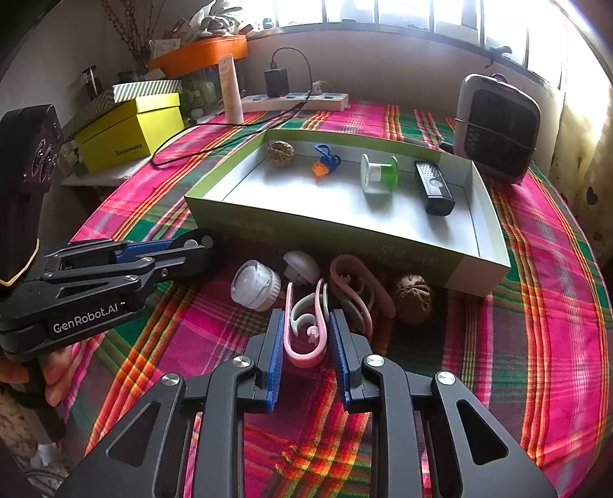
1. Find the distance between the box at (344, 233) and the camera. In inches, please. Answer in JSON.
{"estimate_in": 5.4}
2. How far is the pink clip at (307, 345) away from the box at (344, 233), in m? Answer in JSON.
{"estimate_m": 0.066}
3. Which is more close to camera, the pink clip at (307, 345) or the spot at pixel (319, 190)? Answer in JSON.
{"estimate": "pink clip at (307, 345)"}
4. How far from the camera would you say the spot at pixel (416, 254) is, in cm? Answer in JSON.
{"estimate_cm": 12.6}
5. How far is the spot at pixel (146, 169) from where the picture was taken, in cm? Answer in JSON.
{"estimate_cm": 31.8}
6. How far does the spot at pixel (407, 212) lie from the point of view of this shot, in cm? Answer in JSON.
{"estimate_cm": 18.9}
